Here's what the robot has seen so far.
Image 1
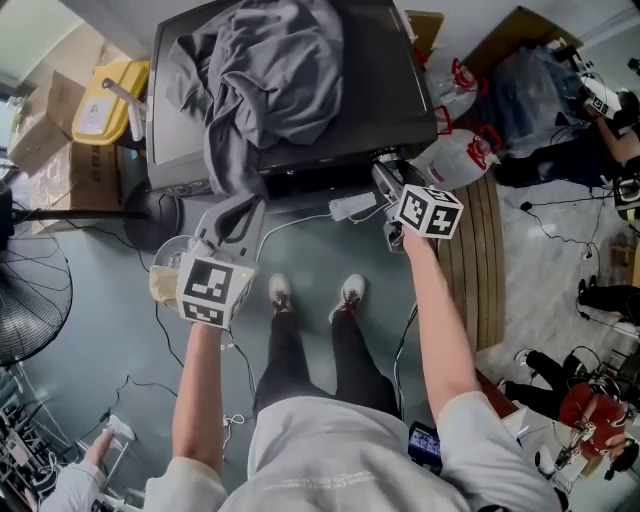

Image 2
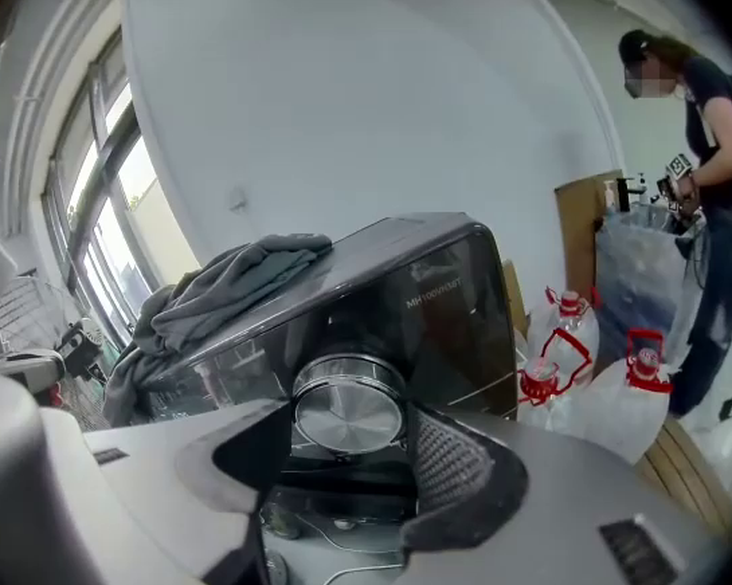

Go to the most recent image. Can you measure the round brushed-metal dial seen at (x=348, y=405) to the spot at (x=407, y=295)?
6.4 centimeters
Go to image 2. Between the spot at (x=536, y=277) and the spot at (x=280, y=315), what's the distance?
114.4 centimeters
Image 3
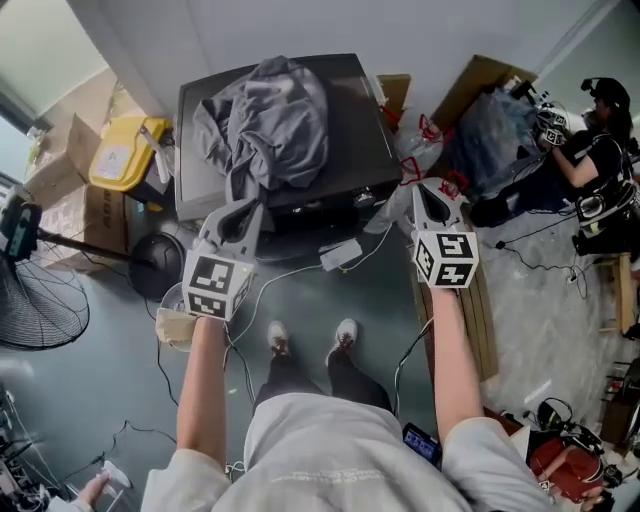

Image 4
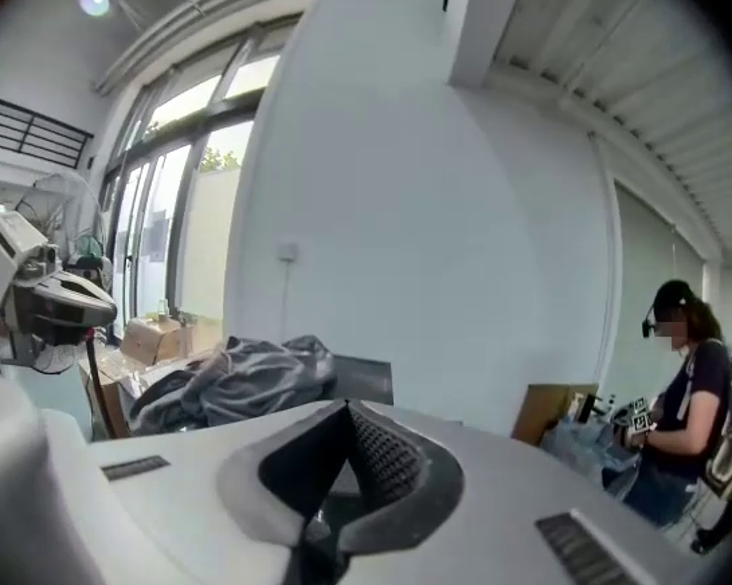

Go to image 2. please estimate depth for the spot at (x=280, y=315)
10.5 centimeters
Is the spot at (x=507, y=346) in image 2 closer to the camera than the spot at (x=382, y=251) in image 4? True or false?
true
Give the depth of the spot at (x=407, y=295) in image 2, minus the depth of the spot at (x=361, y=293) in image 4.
-81.3 centimeters
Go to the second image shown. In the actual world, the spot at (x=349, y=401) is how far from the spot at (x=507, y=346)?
9.9 centimeters
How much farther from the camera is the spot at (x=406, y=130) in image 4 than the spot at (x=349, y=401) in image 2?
77.4 centimeters
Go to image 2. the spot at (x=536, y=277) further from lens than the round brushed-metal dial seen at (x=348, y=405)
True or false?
true
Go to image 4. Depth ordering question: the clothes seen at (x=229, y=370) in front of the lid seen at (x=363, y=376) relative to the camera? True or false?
true
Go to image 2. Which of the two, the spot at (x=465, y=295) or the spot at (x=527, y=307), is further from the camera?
the spot at (x=527, y=307)
